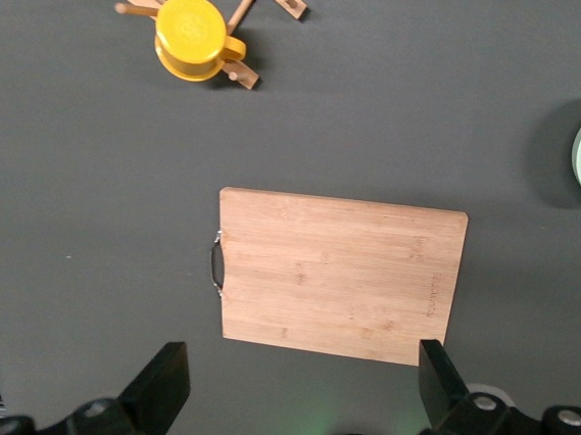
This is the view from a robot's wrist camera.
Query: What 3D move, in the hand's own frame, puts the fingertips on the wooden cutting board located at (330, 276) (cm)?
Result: Move 1.0 centimeters right, 5.5 centimeters down and 38.7 centimeters forward.
